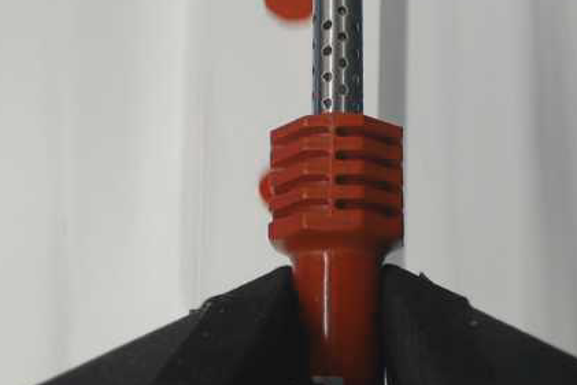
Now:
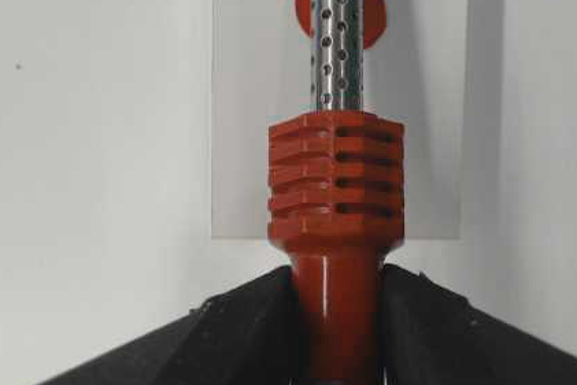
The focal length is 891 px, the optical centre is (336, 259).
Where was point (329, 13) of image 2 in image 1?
moved
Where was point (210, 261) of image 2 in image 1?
hidden
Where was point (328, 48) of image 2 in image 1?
moved
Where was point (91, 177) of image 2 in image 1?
[112, 304]
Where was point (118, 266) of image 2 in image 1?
hidden
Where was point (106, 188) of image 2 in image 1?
[123, 311]
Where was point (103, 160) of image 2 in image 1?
[122, 292]
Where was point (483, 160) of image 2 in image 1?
hidden
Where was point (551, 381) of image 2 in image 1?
on the gripper
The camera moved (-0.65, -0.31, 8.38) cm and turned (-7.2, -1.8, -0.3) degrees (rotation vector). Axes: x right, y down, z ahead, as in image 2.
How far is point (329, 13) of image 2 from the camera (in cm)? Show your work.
In image 1: it moved, so can't triangulate
Estimated depth ~ 15.9 cm
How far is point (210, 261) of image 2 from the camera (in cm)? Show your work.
In image 1: hidden, so can't triangulate
Estimated depth ~ 20.8 cm
